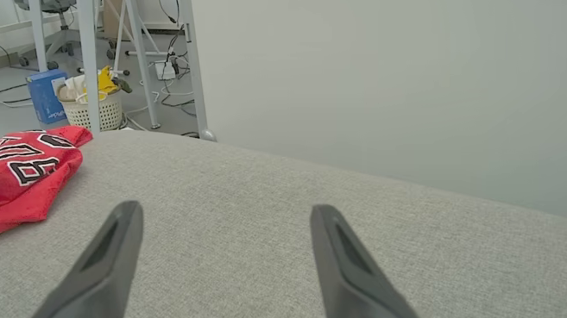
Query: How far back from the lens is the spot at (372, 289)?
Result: About 8.3 centimeters.
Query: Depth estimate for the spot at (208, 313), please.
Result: It's about 26.7 centimeters away.
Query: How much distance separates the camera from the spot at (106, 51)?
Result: Its depth is about 276.4 centimeters.
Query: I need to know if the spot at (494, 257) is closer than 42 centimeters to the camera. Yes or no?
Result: Yes
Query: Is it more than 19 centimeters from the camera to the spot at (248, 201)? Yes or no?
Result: Yes
